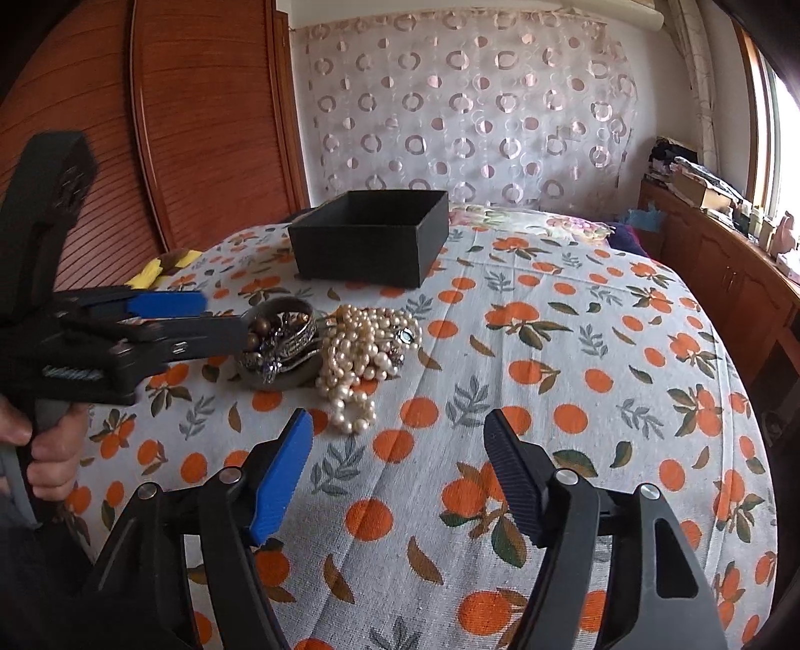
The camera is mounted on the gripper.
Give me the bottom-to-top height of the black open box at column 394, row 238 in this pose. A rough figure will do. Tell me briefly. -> I'd say 0.06 meters.
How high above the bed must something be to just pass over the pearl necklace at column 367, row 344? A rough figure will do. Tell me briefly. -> It reaches 0.03 meters.
